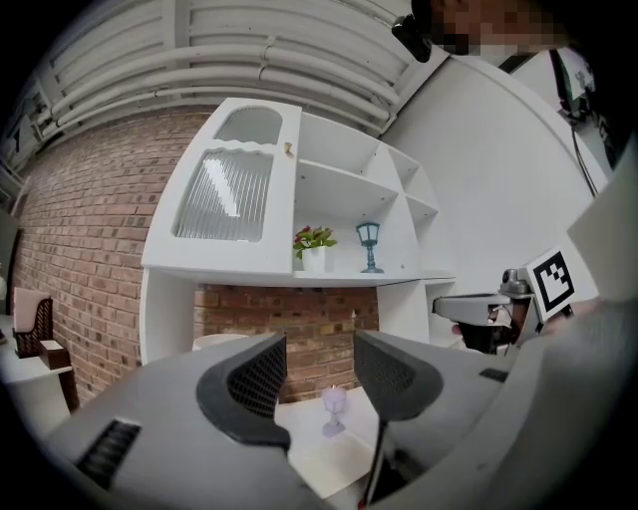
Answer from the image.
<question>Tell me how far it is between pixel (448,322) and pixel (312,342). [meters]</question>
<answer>0.60 meters</answer>
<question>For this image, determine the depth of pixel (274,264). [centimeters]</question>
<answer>27 centimeters</answer>
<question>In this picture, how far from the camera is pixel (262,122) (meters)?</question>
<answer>0.38 meters</answer>
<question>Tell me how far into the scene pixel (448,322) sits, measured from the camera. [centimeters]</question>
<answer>51 centimeters</answer>
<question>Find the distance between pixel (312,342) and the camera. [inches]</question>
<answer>22 inches</answer>
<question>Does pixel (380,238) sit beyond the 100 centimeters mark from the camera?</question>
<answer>nope</answer>
